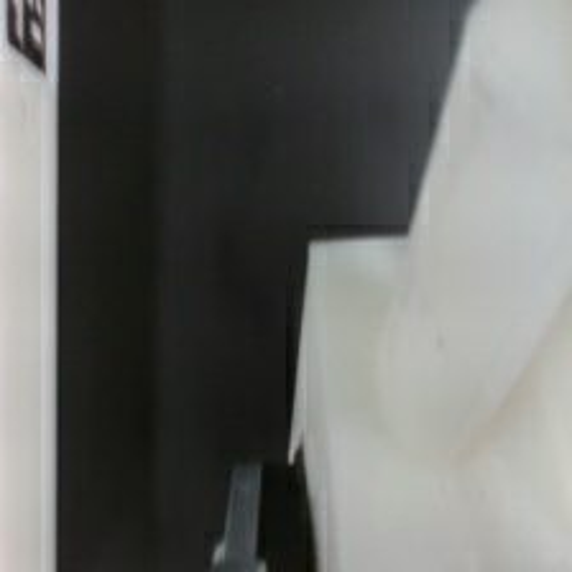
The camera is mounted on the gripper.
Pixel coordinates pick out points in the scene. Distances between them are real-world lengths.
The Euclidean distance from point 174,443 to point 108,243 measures 4.4cm.
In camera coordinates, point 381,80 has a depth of 14.2cm.
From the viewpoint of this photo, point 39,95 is 12.4cm away.
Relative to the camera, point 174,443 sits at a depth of 14.0cm.
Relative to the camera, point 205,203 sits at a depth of 13.9cm.
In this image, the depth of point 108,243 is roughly 13.7cm.
